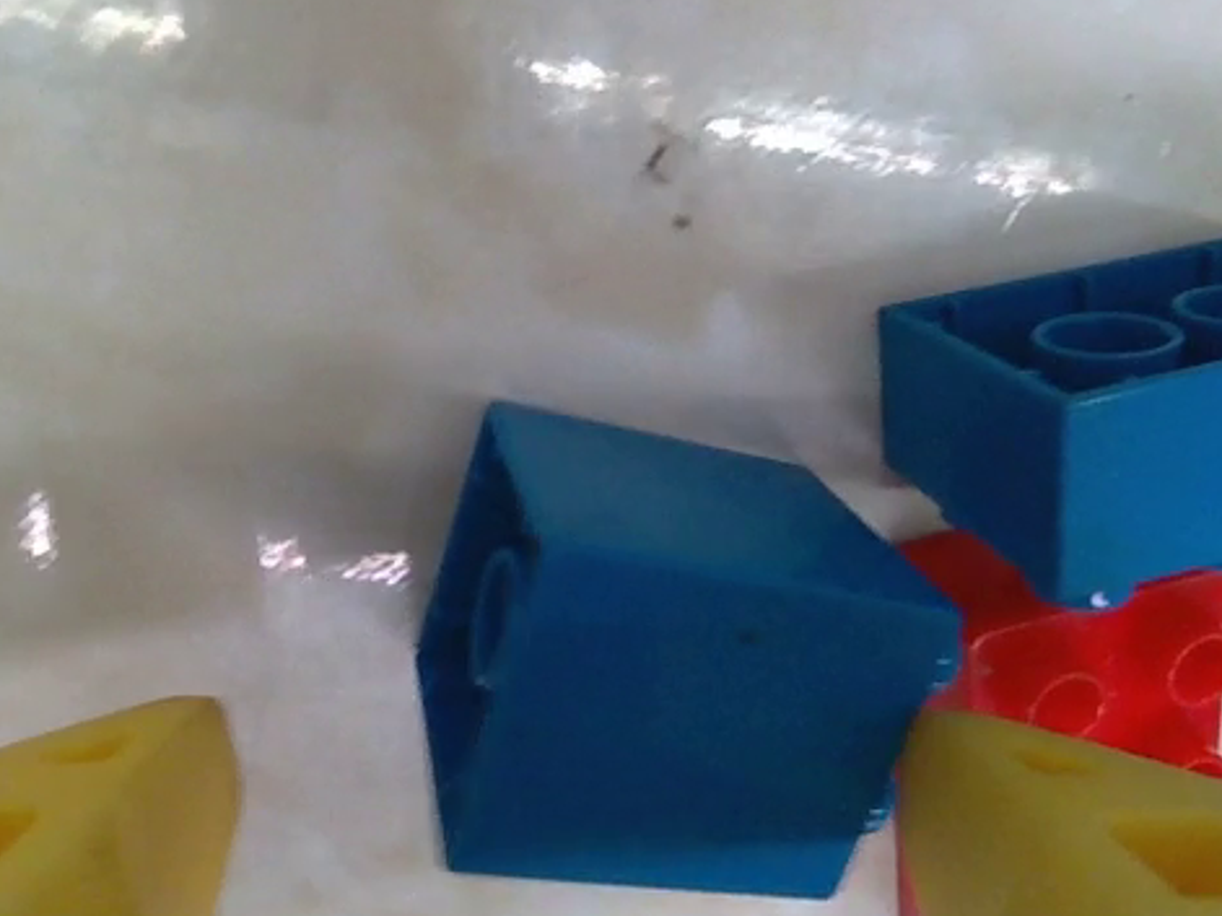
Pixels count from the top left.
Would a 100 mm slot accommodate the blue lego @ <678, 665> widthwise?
yes
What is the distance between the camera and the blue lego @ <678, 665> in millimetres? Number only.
84
